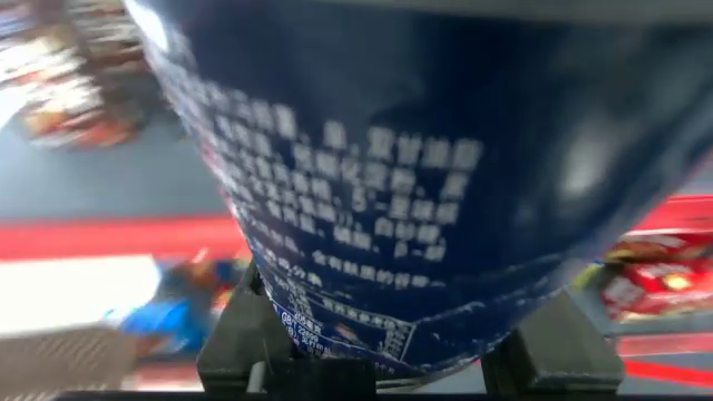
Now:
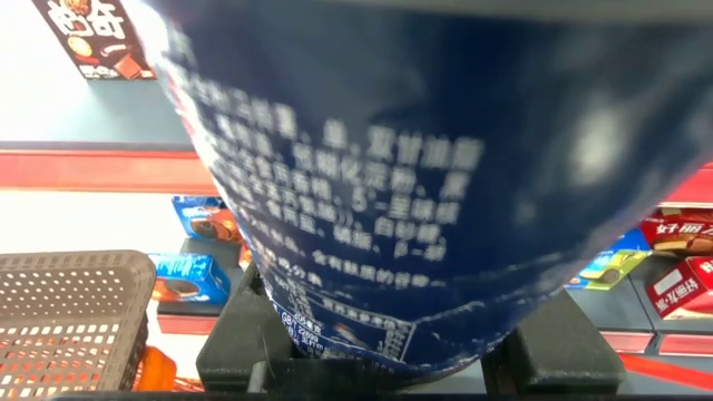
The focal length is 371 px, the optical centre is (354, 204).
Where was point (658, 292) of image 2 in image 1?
[608, 296]
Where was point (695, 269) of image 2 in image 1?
[640, 275]
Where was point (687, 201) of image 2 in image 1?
hidden
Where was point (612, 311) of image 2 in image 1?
hidden
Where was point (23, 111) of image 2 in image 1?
out of view
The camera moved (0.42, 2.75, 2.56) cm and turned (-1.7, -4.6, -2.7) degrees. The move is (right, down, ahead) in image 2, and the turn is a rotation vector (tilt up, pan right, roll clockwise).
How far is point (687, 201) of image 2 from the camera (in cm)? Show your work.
Same point in image 1: hidden, so can't triangulate
Depth ≈ 29.8 cm
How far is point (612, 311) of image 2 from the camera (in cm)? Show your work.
Same point in image 1: hidden, so can't triangulate
Depth ≈ 61.8 cm
